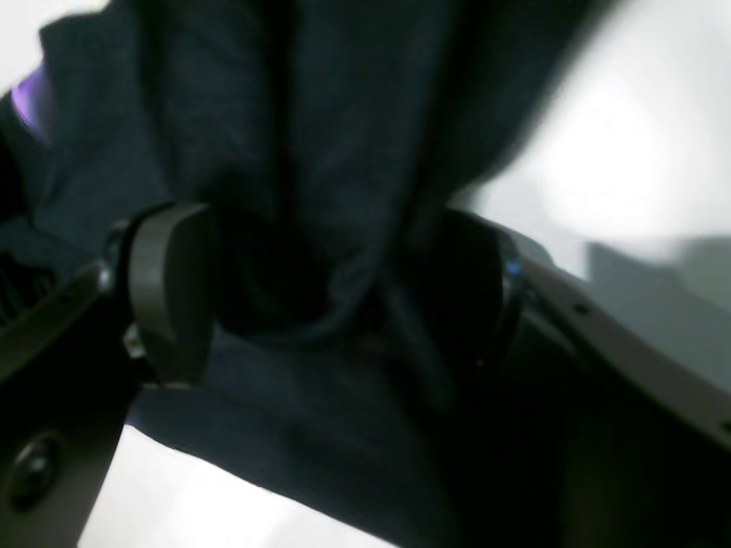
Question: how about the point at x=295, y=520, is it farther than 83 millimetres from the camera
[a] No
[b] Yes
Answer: [b] Yes

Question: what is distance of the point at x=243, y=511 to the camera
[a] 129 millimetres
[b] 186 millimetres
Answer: [b] 186 millimetres

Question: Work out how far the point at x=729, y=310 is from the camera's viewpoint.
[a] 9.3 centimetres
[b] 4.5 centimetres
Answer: [a] 9.3 centimetres

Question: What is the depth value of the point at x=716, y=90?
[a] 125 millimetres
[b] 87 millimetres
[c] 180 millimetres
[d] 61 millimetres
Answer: [b] 87 millimetres

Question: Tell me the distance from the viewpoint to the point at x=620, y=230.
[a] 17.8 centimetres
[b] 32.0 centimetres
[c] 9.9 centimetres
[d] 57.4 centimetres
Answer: [c] 9.9 centimetres

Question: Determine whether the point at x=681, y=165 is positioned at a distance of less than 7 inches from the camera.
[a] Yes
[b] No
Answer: [a] Yes

